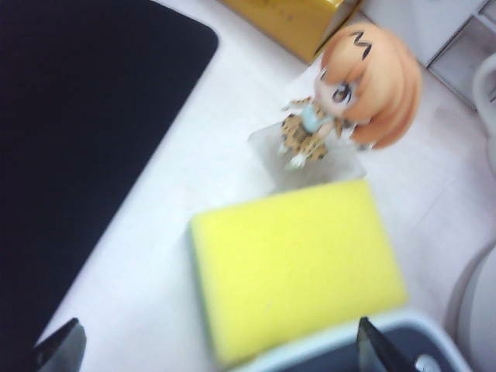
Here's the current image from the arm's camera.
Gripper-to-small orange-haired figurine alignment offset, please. 5.5 cm to the right; 3.2 cm up
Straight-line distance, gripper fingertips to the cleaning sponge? about 8.4 cm
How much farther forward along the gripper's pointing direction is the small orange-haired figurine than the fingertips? about 10.2 cm
